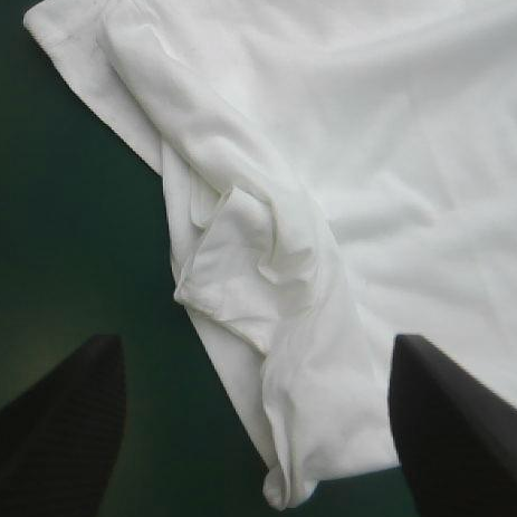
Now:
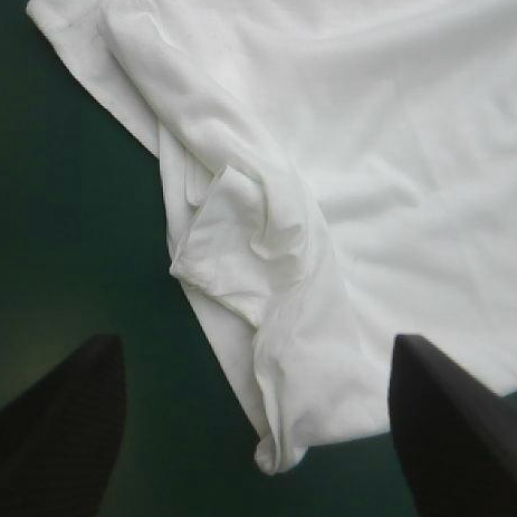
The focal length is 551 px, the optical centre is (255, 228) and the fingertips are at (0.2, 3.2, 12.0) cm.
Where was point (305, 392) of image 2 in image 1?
[316, 426]
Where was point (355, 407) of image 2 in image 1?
[368, 439]
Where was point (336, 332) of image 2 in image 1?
[348, 360]
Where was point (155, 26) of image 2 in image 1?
[158, 38]
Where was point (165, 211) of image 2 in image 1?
[169, 232]
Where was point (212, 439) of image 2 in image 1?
[219, 469]
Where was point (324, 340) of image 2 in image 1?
[336, 369]
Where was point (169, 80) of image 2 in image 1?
[172, 96]
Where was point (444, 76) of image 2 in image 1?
[461, 89]
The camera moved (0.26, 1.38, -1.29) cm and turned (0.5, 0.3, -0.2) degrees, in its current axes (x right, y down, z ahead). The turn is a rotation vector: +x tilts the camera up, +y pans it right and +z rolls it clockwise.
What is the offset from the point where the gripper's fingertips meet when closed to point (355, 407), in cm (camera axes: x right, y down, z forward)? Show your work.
Match in image 1: (368, 439)
Lens distortion: small
Without the rotation = (368, 439) rotated by (-0.5, -0.3, 0.2) degrees = (365, 445)
Disparity in y = 445 - 407 = 38 px
Pixels from centre = 445 - 228 = 217 px
Depth = (focal length * move down - pixels from centre * move ahead) / disparity = (551 * 1.38 - 217 * (-1.29)) / 38 = (760.38 - (-279.93)) / 38 = 1040.31 / 38 = 27.4 cm
Right of the camera = (x - centre x) * depth / focal length = (355 - 255) * 27.4 / 551 = 5.0 cm
Down from the camera = (y - centre y) * depth / focal length = (407 - 228) * 27.4 / 551 = 8.9 cm
Offset = (right, down, depth) - fingertips = (5.0, 8.9, 27.4) - (0.2, 3.2, 12.0) = (4.8, 5.7, 15.4) cm
Would closing now pinch that exact spot? no
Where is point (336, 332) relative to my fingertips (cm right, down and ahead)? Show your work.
Match in image 1: (348, 360)
Lens distortion: small
Without the rotation = (348, 360) rotated by (-0.5, -0.3, 0.2) degrees = (345, 365)
Disparity in y = 365 - 332 = 33 px
Pixels from centre = 365 - 228 = 137 px
Depth = (focal length * move down - pixels from centre * move ahead) / disparity = (551 * 1.38 - 137 * (-1.29)) / 33 = (760.38 - (-176.73)) / 33 = 937.11 / 33 = 28.4 cm
Right of the camera = (x - centre x) * depth / focal length = (336 - 255) * 28.4 / 551 = 4.2 cm
Down from the camera = (y - centre y) * depth / focal length = (332 - 228) * 28.4 / 551 = 5.4 cm
Offset = (right, down, depth) - fingertips = (4.2, 5.4, 28.4) - (0.2, 3.2, 12.0) = (4.0, 2.2, 16.4) cm
Would closing now pinch that exact spot? no
